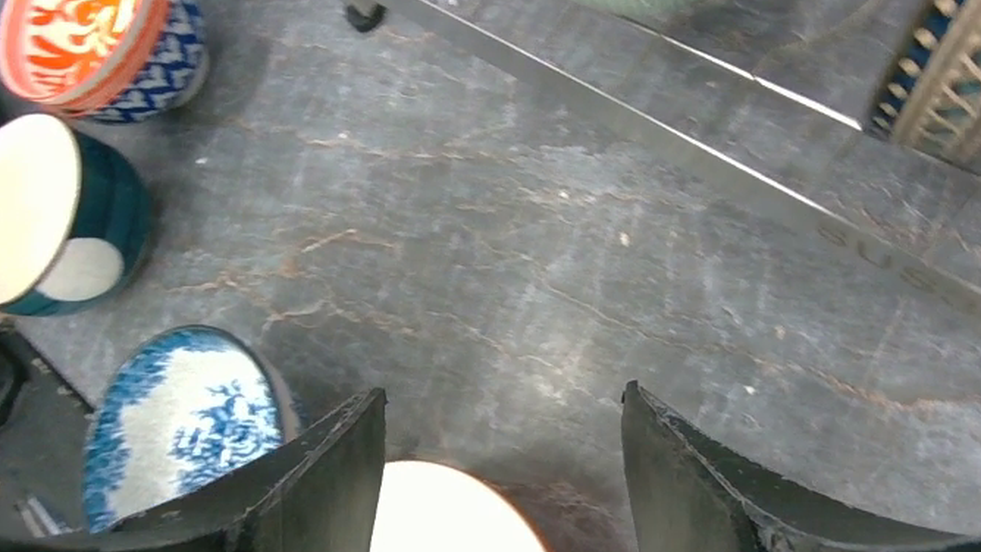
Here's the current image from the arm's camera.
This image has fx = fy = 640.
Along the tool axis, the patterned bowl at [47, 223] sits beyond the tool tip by 170 millimeters.
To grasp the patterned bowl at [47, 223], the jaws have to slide left.
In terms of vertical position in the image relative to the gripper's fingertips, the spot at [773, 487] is further down.
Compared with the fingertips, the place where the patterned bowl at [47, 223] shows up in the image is higher.
